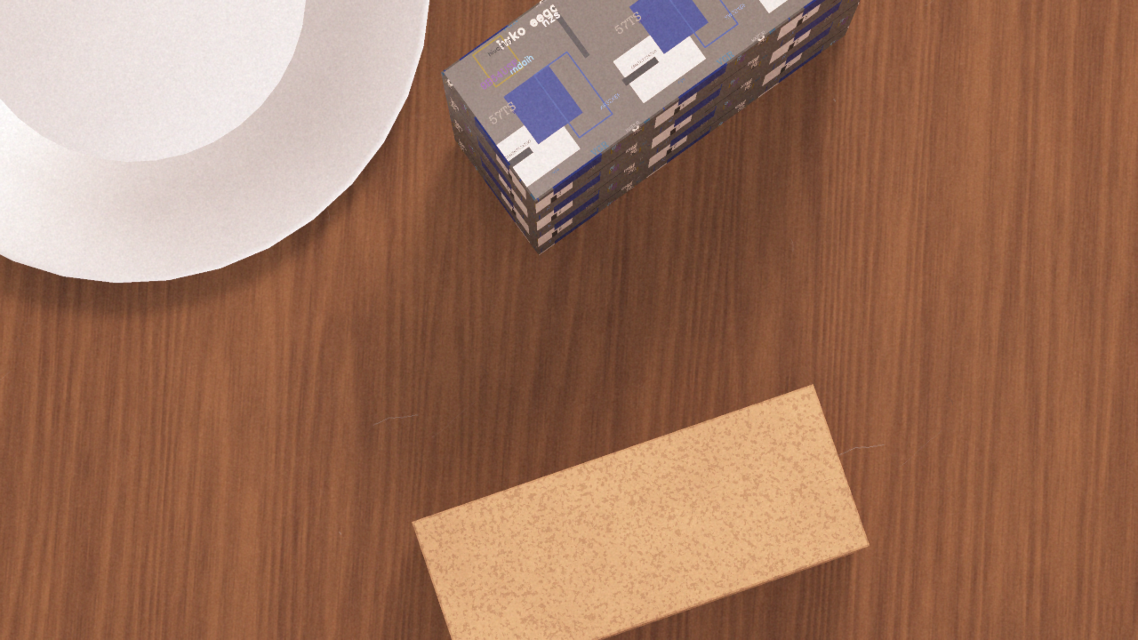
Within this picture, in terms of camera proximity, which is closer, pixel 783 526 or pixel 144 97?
pixel 783 526

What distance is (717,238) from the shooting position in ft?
5.807

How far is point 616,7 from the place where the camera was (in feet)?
5.177

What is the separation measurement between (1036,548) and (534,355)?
24.1cm

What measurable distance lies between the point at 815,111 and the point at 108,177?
32.0 cm

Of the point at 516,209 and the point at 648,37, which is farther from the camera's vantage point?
the point at 516,209

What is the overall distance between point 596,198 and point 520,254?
0.072 meters

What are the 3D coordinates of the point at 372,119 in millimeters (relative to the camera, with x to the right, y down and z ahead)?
(-88, -90, 1754)

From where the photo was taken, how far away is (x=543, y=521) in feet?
5.450

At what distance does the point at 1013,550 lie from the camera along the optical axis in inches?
69.18

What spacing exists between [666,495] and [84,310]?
0.953 ft

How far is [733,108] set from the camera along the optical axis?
5.727 ft

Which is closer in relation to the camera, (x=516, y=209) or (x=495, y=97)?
(x=495, y=97)

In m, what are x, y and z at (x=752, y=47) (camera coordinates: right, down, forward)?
(0.074, -0.110, 1.582)

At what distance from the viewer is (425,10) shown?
175.6 cm

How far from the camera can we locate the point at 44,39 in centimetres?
177.4

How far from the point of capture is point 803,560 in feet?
5.445

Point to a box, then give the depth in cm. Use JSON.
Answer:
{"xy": [646, 529], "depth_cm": 166.1}
